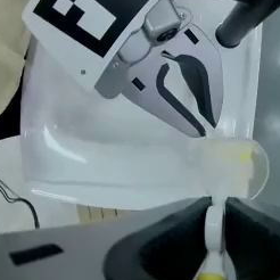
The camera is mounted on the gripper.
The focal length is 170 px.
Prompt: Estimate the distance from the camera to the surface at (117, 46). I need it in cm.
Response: It's about 12.1 centimeters away.

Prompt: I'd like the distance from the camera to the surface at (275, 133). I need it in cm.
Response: Somewhere near 67.6 centimeters.

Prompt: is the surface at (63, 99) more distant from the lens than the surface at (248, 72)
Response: Yes

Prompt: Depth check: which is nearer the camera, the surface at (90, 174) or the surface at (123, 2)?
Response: That's the surface at (123, 2).

